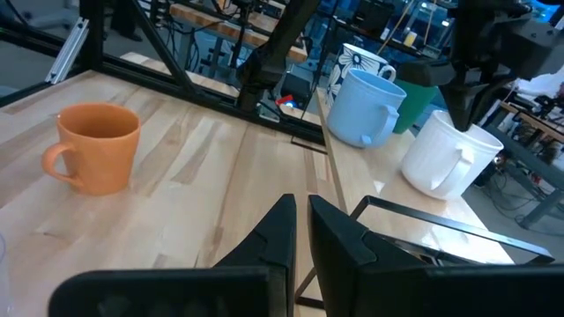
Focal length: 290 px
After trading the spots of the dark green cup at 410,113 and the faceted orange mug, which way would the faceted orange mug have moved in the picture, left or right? right
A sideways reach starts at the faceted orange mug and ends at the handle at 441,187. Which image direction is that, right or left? right
